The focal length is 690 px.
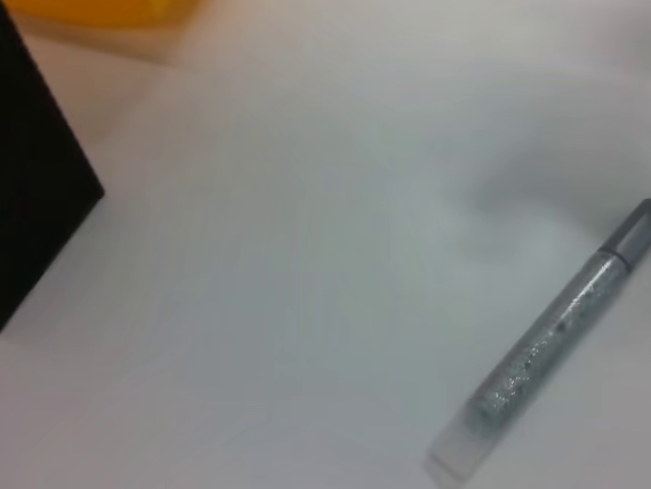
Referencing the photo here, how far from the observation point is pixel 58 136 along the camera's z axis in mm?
243

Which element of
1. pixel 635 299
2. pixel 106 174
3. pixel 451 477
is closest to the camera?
pixel 451 477

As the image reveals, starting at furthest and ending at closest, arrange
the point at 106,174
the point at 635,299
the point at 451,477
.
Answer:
the point at 106,174, the point at 635,299, the point at 451,477

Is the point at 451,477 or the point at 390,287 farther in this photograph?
the point at 390,287

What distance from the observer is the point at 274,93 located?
31.3 centimetres

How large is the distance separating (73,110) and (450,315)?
187 millimetres

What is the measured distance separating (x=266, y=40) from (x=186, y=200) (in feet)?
0.307

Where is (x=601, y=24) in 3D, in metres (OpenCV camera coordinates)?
(0.128, -0.102, 0.330)

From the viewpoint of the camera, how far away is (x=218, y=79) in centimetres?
31.8

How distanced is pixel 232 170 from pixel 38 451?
0.130 m

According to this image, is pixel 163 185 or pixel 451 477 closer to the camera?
pixel 451 477

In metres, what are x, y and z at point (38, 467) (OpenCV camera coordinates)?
(-0.096, 0.075, 0.234)

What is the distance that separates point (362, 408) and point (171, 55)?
0.187 metres

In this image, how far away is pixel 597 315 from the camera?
257 millimetres

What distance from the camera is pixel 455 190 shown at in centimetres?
28.6

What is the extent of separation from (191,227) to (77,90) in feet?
0.302

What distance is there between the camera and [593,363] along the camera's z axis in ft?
0.813

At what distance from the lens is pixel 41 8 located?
1.070 ft

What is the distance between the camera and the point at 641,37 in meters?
0.325

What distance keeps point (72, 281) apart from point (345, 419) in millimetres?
117

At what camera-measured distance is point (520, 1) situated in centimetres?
33.8

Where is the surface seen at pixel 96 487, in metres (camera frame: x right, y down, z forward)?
(-0.076, 0.080, 0.230)

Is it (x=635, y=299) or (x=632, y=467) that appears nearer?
(x=632, y=467)
